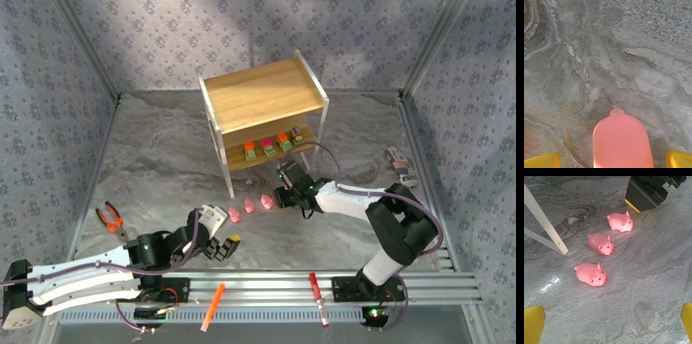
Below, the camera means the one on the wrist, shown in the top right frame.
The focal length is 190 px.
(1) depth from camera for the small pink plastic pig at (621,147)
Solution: 3 inches.
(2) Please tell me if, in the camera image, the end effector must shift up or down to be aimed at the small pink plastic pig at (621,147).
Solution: Direction: up.
